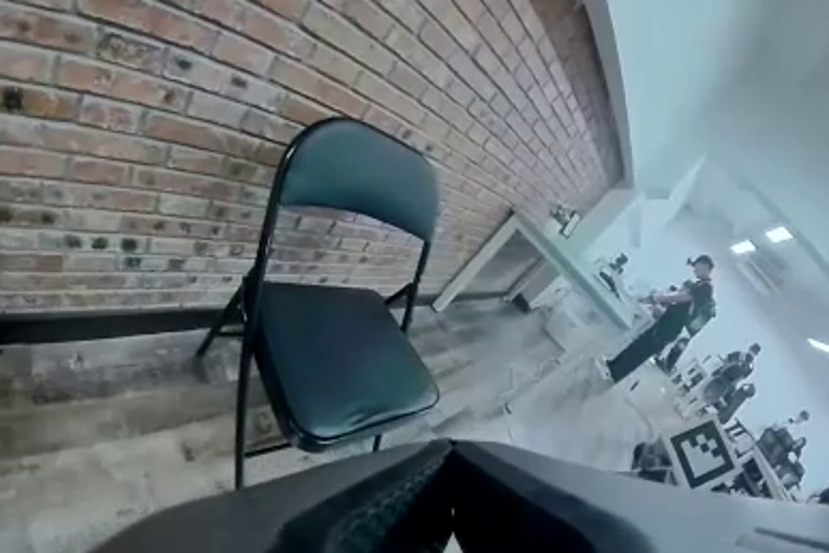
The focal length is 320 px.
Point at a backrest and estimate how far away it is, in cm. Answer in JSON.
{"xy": [341, 163], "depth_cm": 57.6}
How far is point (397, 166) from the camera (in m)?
0.682
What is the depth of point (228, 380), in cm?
80.2
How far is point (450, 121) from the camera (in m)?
0.895
